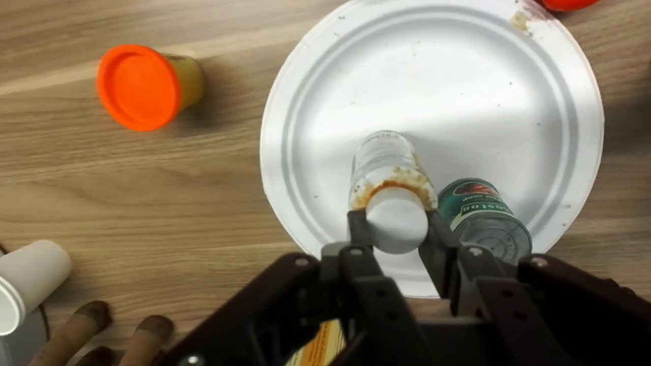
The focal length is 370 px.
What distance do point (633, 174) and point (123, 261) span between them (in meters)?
0.41

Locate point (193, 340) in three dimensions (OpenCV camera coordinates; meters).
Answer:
(-0.031, 0.036, 0.087)

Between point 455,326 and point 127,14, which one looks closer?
point 455,326

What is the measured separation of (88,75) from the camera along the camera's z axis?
284 mm

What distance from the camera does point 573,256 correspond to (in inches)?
10.85

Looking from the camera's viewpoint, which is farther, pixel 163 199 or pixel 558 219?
pixel 163 199

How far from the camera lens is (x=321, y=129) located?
0.27 metres

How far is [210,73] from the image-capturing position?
269 millimetres

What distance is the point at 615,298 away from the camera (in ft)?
0.33

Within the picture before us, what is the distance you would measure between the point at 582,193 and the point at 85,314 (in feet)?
1.40

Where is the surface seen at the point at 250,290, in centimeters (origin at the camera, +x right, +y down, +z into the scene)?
(-2.2, 3.0, 10.5)

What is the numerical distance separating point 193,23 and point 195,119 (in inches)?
2.64

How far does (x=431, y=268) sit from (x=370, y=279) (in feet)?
0.20

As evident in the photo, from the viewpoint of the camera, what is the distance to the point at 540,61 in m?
0.22

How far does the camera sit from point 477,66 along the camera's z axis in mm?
238

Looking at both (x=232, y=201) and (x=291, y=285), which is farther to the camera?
(x=232, y=201)

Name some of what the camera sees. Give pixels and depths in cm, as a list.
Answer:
- bottle [382,160]: 18.3 cm
- plate [438,91]: 24.7 cm
- soup can [485,218]: 20.6 cm

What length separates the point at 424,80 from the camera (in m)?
0.25
